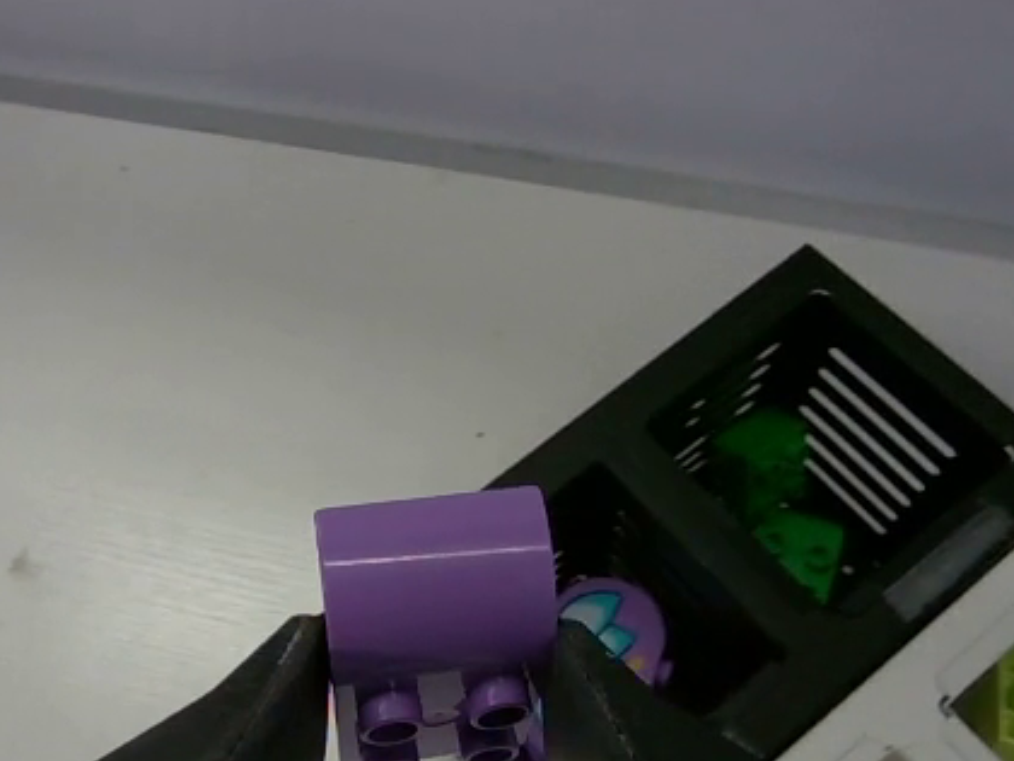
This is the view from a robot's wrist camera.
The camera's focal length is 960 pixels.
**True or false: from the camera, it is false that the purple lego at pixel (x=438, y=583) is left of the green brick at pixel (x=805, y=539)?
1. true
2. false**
2

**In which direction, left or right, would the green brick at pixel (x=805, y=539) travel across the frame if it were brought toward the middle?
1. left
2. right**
1

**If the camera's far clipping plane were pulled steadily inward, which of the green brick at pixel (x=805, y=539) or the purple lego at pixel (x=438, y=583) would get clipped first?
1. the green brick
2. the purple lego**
1

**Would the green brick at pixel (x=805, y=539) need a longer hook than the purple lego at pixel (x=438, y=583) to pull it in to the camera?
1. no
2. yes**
2

